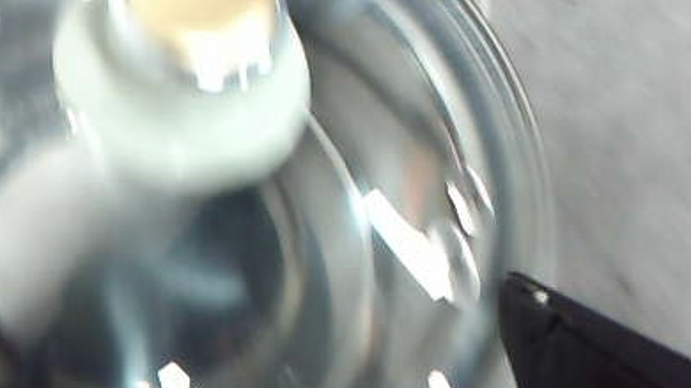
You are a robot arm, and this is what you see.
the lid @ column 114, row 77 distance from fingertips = 86mm
